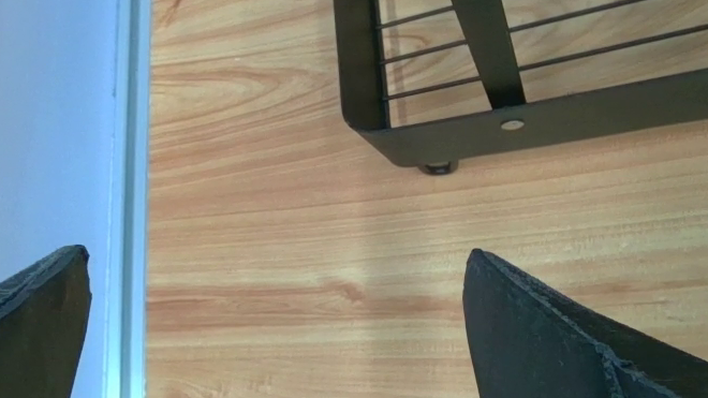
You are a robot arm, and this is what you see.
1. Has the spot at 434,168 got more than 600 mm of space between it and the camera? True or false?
false
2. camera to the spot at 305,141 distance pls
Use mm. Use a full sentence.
From the lens, the spot at 305,141 is about 348 mm away.
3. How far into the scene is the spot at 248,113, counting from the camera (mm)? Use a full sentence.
The distance between the lens and the spot at 248,113 is 362 mm.
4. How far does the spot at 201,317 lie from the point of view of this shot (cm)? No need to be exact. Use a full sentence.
The distance from the camera to the spot at 201,317 is 35 cm.
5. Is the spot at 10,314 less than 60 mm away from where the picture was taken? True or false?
false
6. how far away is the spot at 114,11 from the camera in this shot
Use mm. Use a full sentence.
Along the camera's viewing axis, the spot at 114,11 is 459 mm out.
